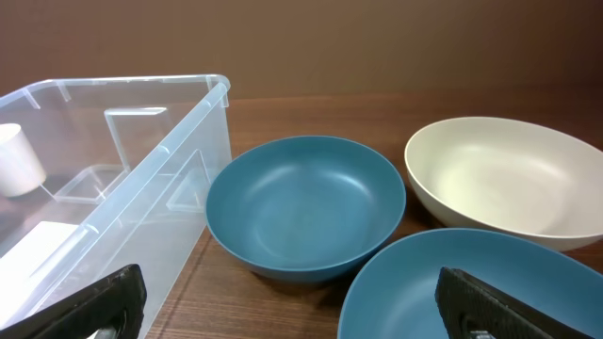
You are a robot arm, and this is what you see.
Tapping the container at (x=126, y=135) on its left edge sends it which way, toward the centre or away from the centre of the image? toward the centre
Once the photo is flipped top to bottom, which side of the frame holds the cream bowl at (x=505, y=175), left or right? right
